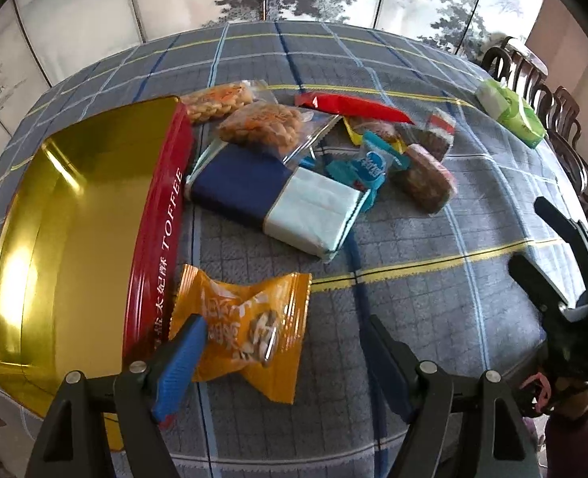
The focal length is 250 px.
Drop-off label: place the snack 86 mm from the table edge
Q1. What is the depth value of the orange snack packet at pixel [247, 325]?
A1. About 108 millimetres from the camera.

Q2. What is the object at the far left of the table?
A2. It is an open, empty box with a shiny gold inside and a dark red side.

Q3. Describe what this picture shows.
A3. Black gripper fingers reach over a table with a checked cloth, where wrapped snacks lie beside an open box with a gold-coloured inside.

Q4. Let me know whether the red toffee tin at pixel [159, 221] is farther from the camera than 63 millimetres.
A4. yes

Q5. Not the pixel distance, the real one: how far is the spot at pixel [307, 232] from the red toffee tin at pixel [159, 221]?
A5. Close to 86 millimetres.

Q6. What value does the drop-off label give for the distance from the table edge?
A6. The label gives 86 mm.

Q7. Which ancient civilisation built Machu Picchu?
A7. The Inca

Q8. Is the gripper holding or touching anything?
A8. The left finger of the gripper appears to be touching an orange snack packet.

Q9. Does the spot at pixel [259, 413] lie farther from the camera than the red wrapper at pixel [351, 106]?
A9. no

